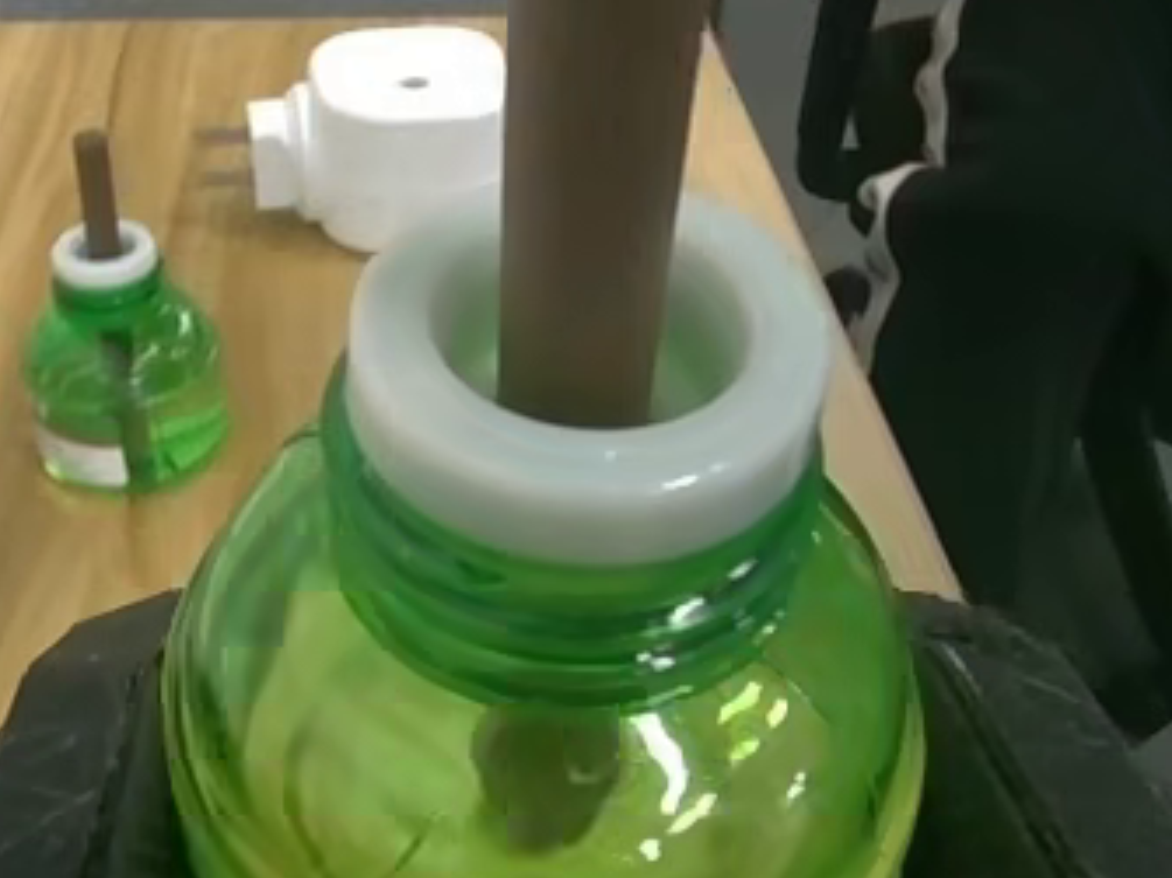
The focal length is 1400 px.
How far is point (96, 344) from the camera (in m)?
0.290
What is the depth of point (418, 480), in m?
0.061
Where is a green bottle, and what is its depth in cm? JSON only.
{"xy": [547, 743], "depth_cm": 6.6}
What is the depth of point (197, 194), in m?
0.401
